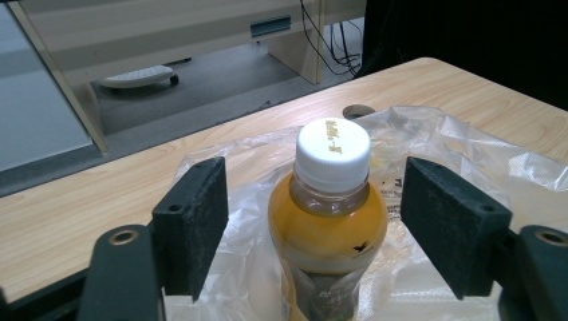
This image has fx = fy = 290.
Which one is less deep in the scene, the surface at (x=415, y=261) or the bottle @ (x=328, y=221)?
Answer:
The bottle @ (x=328, y=221).
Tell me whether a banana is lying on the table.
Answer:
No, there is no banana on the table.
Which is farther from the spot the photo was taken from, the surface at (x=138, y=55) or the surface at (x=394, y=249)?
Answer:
The surface at (x=138, y=55).
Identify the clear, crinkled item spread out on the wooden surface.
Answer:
It is a transparent plastic bag.
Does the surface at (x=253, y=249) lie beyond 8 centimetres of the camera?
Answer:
Yes.
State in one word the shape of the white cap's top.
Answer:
Round
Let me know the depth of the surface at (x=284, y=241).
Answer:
13.2 centimetres.
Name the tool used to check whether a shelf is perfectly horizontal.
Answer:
A spirit level
